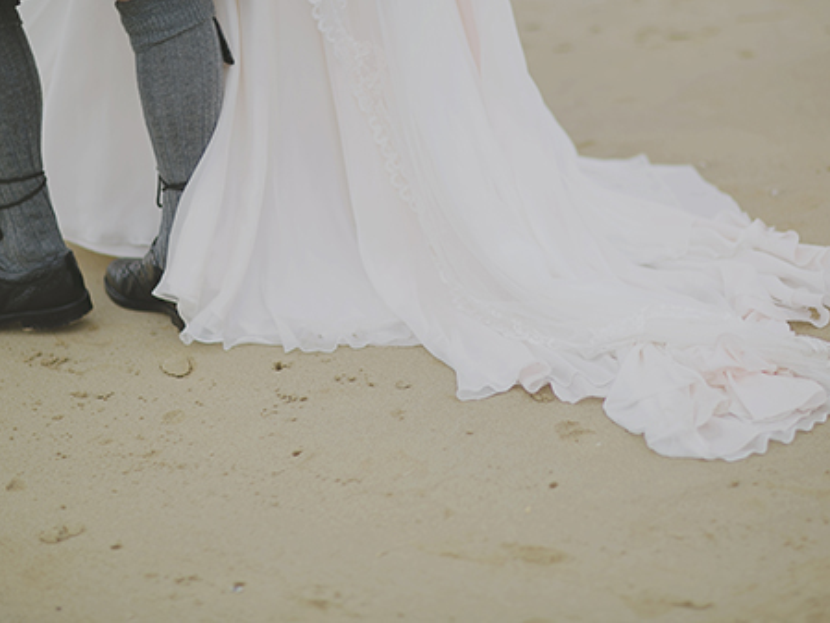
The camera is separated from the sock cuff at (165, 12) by 1.91 m.
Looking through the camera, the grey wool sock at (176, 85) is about 1.94 m away.
